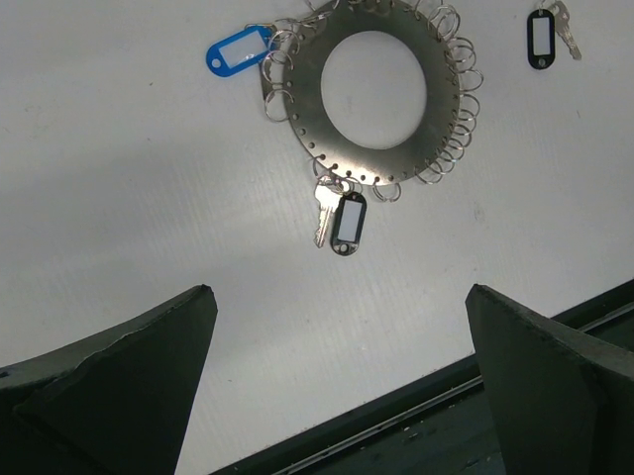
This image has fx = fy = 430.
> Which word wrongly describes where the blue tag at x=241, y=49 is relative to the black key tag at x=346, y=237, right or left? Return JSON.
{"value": "right"}
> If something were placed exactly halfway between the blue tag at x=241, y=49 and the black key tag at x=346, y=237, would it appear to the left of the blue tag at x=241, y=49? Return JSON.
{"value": "no"}
